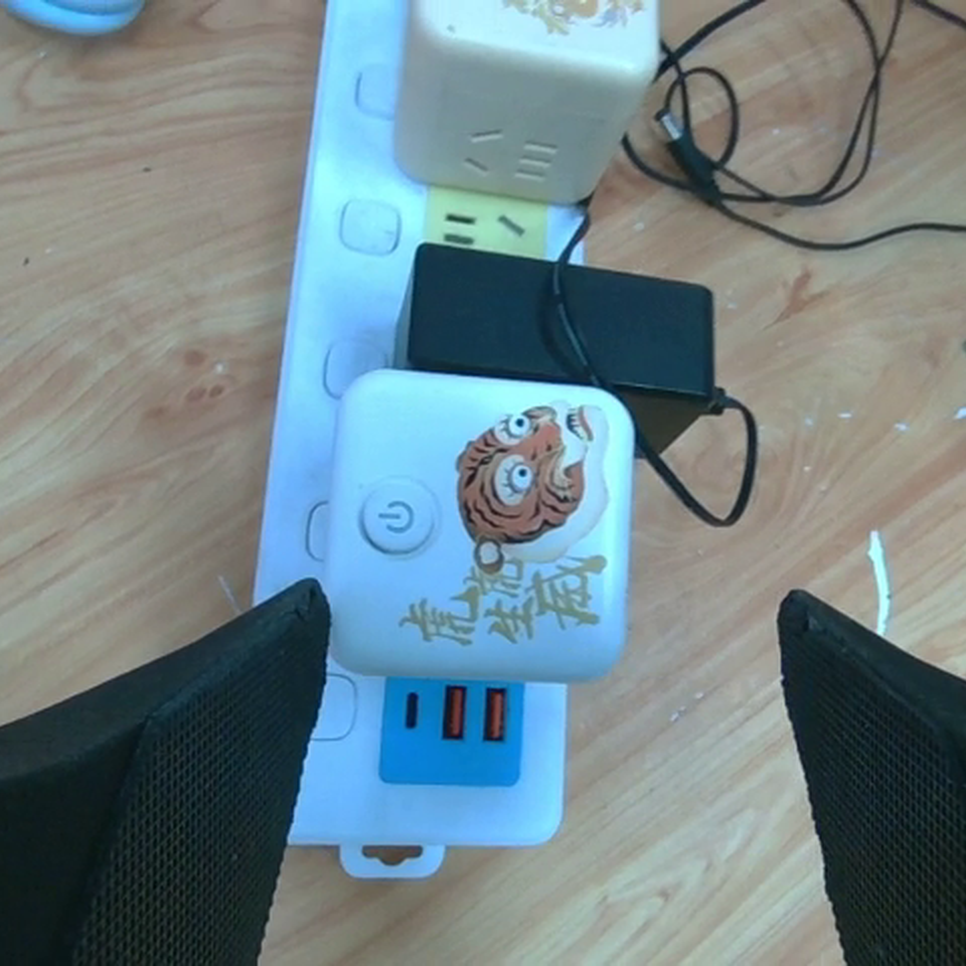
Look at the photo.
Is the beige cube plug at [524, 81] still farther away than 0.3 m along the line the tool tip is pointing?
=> nope
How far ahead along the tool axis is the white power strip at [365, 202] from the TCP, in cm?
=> 12.6 cm
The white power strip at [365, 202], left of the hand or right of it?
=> left
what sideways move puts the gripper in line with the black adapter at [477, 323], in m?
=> left: 0.017 m
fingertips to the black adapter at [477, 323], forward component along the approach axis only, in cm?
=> 6.6 cm
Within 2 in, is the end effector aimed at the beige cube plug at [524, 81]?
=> yep
